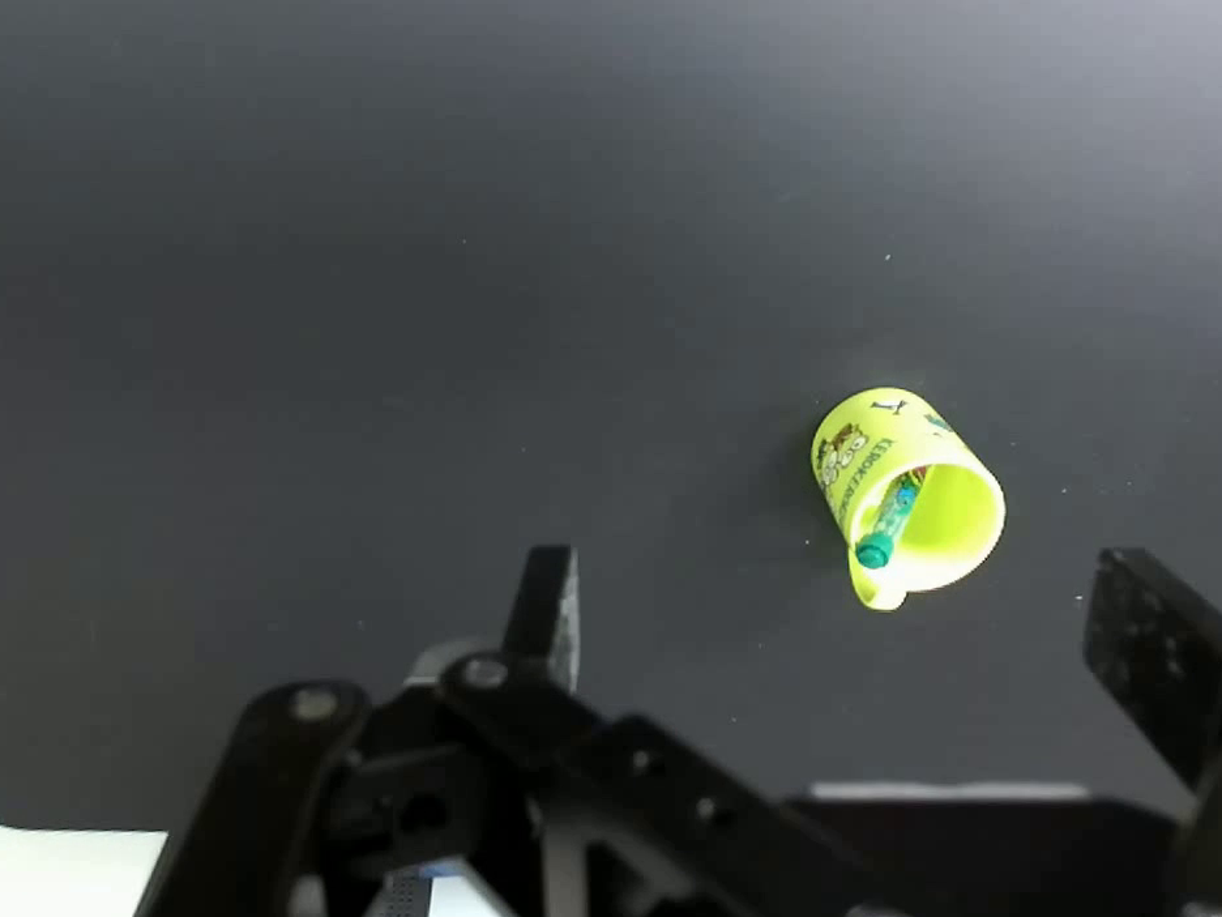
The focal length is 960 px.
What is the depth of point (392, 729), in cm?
11.3
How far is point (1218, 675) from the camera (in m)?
0.13
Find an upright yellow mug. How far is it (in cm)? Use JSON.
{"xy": [944, 515], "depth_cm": 56.4}
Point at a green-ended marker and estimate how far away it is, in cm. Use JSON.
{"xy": [891, 519], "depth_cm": 52.6}
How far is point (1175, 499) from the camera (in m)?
0.65
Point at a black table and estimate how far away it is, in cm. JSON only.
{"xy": [445, 320], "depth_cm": 53.7}
